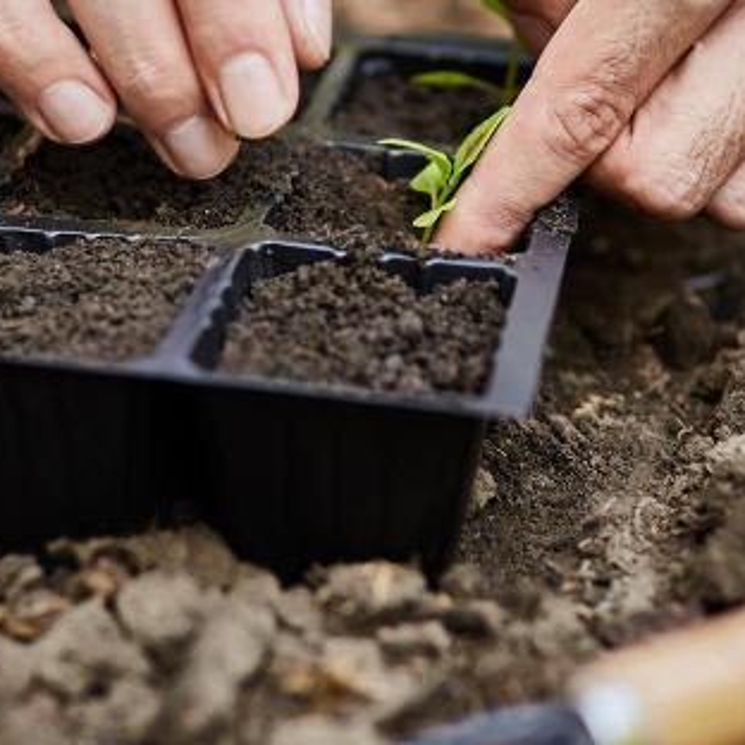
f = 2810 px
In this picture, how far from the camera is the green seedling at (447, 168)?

45.6 cm

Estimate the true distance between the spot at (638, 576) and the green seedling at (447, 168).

7.9 cm

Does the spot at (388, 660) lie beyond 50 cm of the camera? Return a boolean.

False

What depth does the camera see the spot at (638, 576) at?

41.1 cm

